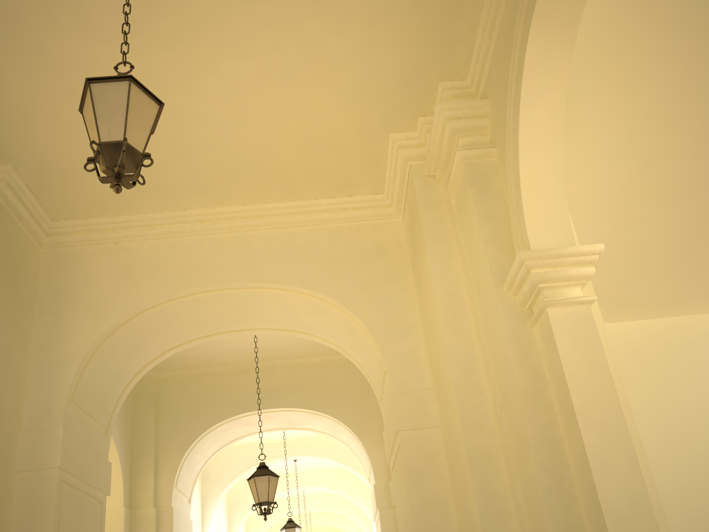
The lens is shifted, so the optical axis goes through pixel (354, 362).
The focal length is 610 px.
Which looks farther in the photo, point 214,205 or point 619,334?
point 619,334

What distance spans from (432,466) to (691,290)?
7711 millimetres

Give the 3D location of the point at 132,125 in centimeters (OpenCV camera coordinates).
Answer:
(-126, -135, 345)

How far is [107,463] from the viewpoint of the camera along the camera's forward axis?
767 cm

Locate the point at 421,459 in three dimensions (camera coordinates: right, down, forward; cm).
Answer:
(71, 103, 643)

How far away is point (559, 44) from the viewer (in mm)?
4560

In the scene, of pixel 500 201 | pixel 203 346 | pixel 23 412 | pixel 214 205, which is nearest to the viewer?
pixel 500 201

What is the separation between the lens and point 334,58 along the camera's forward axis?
5.71 metres

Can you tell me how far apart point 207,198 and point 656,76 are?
518 centimetres

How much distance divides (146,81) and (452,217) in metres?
3.25

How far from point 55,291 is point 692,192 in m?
8.52

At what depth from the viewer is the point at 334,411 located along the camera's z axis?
1138 centimetres

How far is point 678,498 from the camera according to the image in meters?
10.8

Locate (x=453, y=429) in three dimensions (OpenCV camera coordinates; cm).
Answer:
(96, 64, 586)

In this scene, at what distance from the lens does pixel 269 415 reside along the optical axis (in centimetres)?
1169

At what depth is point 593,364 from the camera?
457cm

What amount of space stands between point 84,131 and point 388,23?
3.20 m

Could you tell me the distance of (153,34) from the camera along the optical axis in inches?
208

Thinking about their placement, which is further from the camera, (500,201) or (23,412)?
(23,412)

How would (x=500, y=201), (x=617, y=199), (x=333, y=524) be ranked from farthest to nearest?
(x=333, y=524), (x=617, y=199), (x=500, y=201)

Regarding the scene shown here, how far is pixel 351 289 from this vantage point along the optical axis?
7.25 meters

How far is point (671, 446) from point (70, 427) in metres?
10.1
